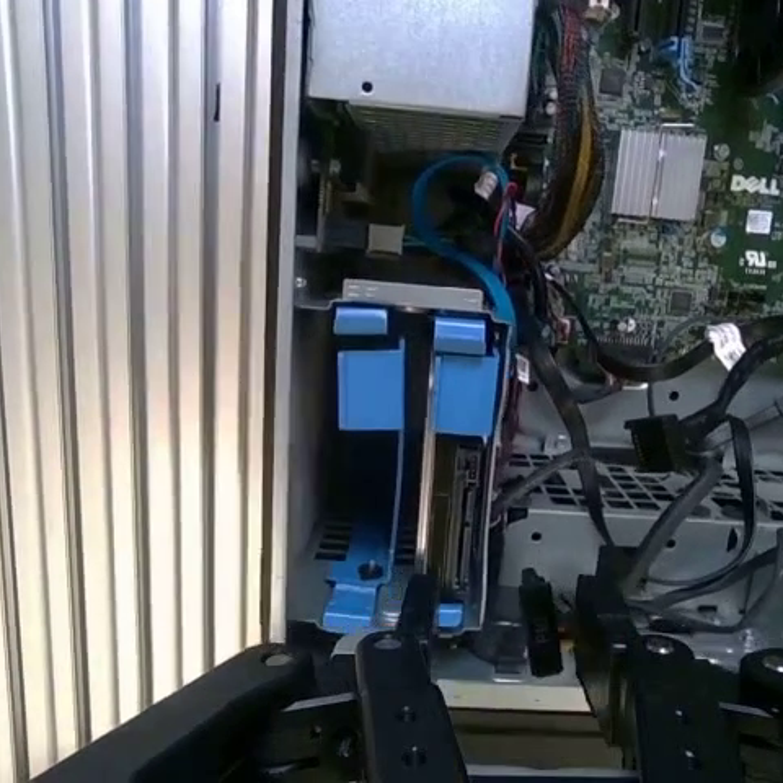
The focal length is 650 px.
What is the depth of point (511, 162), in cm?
31.5
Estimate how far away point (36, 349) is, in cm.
35.5
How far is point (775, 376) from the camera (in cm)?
36.1
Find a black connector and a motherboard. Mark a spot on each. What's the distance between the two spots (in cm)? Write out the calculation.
Black connector: pixel (661, 447), depth ≈ 16.1 cm
Motherboard: pixel (767, 243), depth ≈ 33.7 cm
Offset in the image plane ≈ 14.7 cm
Depth offset = 33.7 − 16.1 = 17.6 cm
Straight-line distance = √(offset in the image plane² + depth offset²) = √(14.7² + 17.6²) = 22.9 cm
